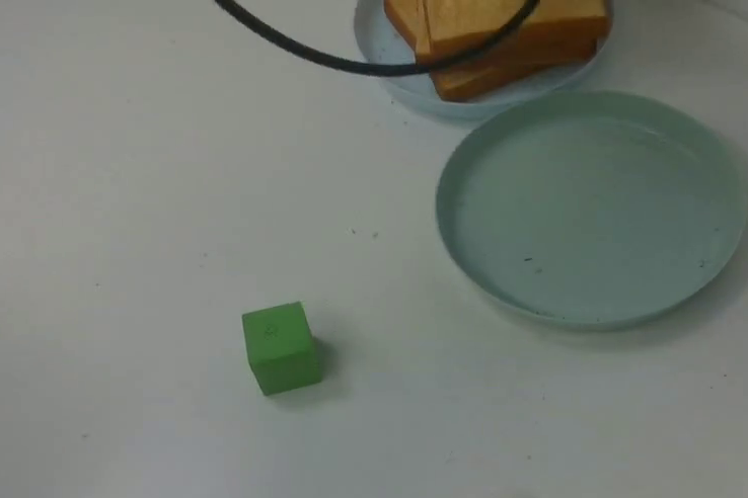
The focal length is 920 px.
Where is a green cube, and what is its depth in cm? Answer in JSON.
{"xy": [279, 345], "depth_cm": 50.3}
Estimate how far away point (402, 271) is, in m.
0.567
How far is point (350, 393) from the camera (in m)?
0.524
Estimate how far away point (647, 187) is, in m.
0.584
